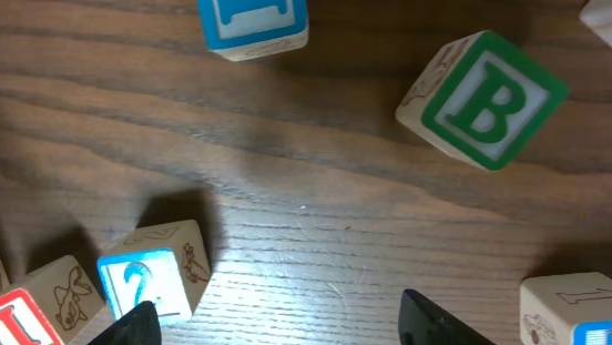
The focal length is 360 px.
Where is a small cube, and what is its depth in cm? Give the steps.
Location: (154, 266)
Opposite edges: (104, 289), (208, 263)
Span in the image = √((208 − 104)² + (289 − 263)²) = 107 px
True span ≈ 4.0 cm
Depth = focal length × true span / span in the image = 360 × 4.0 / 107 = 13.5 cm
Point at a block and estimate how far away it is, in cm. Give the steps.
Location: (255, 28)
Opposite edges: (204, 30), (307, 30)
Span in the image = 307 − 204 = 103 px
True span ≈ 2.9 cm
Depth = focal length × true span / span in the image = 360 × 2.9 / 103 = 10.1 cm
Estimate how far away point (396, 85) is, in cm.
13.0
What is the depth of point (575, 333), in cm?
11.7
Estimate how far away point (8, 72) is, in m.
0.14
